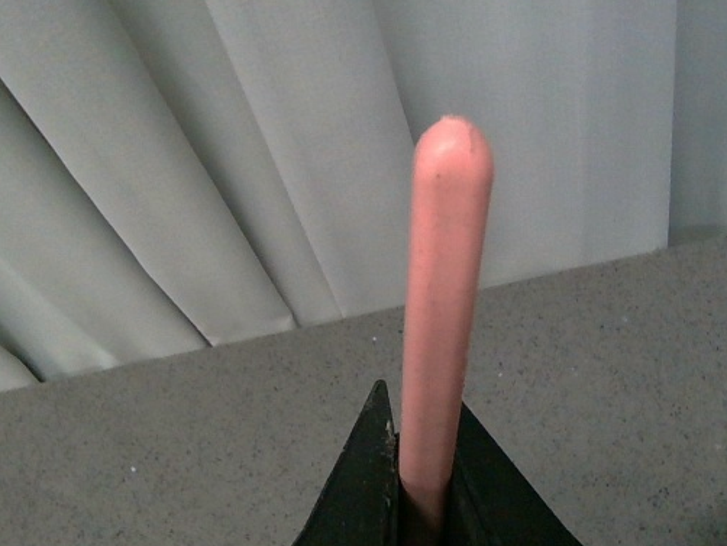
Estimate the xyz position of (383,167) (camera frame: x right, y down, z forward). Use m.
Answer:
(0.013, -0.070, 0.383)

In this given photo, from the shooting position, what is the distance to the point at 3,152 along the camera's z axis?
358 millimetres

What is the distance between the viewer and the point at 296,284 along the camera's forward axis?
48.4cm

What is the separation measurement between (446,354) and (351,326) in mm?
421

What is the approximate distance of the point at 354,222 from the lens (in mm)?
412

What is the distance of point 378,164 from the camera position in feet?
1.247

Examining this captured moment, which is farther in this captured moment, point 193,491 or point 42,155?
point 193,491

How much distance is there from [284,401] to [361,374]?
0.212 feet

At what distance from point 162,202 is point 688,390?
0.362 metres

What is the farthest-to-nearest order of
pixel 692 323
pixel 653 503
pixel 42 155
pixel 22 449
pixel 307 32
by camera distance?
pixel 22 449, pixel 692 323, pixel 42 155, pixel 653 503, pixel 307 32

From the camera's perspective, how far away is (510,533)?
0.066 metres

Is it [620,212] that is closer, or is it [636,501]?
[636,501]

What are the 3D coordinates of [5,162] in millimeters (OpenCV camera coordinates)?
(-232, -71, 363)

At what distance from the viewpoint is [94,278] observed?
44.5cm

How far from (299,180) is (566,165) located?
18.2 centimetres

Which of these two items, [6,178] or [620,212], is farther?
[620,212]

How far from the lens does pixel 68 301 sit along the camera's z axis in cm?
46.6

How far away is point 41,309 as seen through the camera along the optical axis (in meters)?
0.480

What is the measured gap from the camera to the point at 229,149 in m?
0.394

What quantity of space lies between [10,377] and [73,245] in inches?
8.67

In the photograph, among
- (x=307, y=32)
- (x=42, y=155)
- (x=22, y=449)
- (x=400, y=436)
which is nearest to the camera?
(x=400, y=436)

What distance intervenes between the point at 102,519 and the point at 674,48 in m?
0.506

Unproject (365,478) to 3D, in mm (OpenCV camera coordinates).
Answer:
(0, 26, 74)
